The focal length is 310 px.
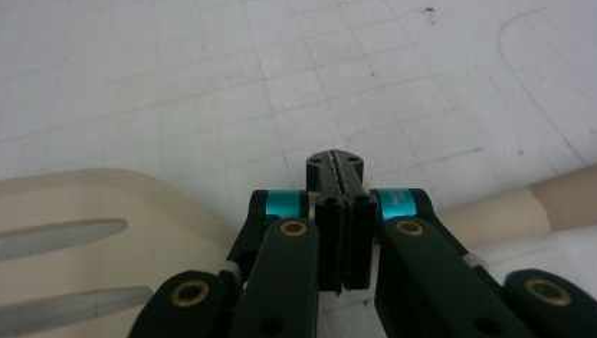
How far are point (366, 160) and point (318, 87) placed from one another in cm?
4.1

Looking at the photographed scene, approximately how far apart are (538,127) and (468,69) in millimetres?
36

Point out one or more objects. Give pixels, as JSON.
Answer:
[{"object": "blade", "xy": [82, 204]}]

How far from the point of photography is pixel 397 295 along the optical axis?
6.2 centimetres

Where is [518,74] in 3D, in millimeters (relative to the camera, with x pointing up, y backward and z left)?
(40, -131, -93)

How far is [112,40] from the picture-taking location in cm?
15.8

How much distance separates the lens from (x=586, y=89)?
12.5 centimetres

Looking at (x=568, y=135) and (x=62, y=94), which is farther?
(x=62, y=94)

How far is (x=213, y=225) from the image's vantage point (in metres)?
0.10

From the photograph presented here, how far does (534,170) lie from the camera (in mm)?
110

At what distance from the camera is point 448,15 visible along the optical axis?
0.497ft

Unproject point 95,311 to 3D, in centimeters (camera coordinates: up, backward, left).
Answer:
(-4.3, -9.3, 6.1)

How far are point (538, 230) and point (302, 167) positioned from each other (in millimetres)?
80

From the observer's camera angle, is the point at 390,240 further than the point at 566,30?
No

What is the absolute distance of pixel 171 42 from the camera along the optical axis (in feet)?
0.51

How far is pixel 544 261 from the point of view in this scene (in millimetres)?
95

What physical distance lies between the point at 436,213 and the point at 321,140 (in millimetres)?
49

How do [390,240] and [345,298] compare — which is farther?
[345,298]
